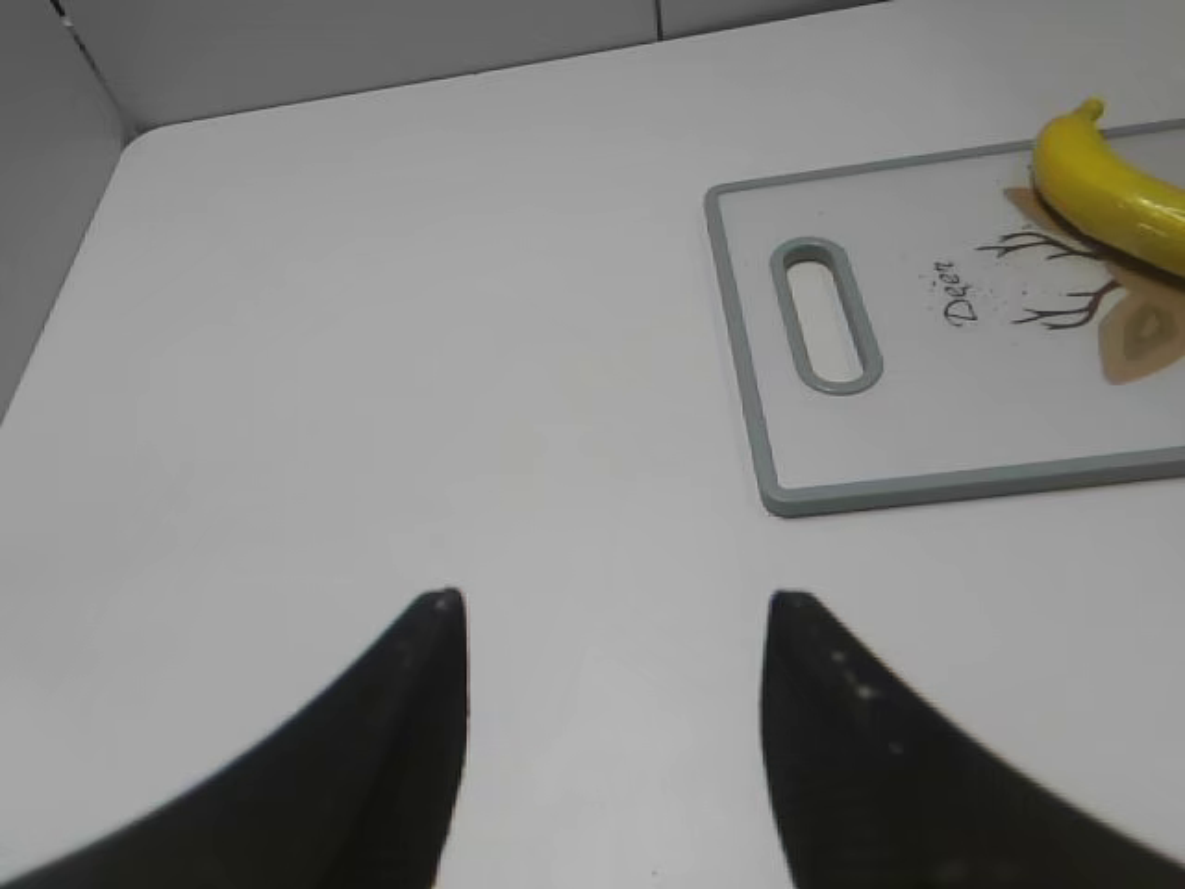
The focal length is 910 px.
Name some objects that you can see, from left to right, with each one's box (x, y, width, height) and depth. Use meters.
1. white cutting board: [707, 122, 478, 393], 0.407 m
2. yellow banana: [1033, 98, 152, 178], 0.430 m

